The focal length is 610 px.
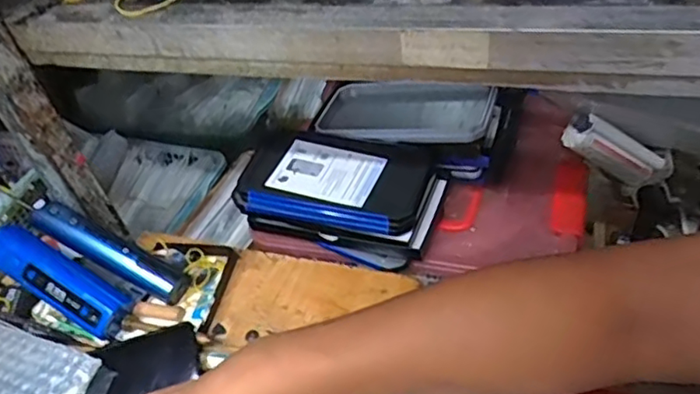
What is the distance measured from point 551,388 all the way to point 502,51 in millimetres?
208

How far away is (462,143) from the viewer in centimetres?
56.2

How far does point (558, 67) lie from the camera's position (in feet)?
1.07

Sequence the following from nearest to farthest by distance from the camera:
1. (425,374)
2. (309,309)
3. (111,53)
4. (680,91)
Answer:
(680,91) → (425,374) → (111,53) → (309,309)

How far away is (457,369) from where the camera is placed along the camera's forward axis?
1.251 feet

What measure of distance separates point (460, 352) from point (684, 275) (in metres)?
0.13

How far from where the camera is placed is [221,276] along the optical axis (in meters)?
0.53

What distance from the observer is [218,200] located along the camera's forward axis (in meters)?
0.72

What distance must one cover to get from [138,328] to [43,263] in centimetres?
9.4

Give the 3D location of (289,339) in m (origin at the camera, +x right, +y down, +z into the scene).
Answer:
(-0.038, 0.091, 0.388)

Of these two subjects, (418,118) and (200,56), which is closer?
(200,56)

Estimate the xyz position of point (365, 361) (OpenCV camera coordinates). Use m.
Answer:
(0.009, 0.100, 0.372)

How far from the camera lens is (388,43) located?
349 millimetres

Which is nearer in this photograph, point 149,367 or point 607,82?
point 607,82

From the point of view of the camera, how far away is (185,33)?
394 millimetres

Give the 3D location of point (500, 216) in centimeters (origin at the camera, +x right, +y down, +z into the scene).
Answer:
(13.9, 1.7, 56.7)

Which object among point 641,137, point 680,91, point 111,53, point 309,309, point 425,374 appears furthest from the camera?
point 641,137

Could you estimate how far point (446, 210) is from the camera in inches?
22.61

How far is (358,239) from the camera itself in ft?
1.79

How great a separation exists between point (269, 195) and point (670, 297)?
13.21 inches

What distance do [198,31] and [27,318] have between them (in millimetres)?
306

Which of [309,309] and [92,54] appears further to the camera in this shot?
[309,309]

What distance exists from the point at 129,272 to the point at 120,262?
0.036ft
